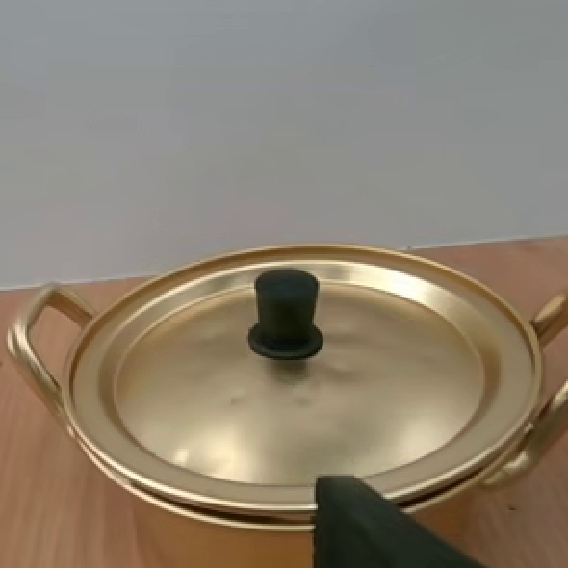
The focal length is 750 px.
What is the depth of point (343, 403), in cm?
24.2
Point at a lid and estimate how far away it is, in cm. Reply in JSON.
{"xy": [257, 372], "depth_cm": 25.9}
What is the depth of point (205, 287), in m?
0.326
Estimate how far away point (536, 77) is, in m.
0.434
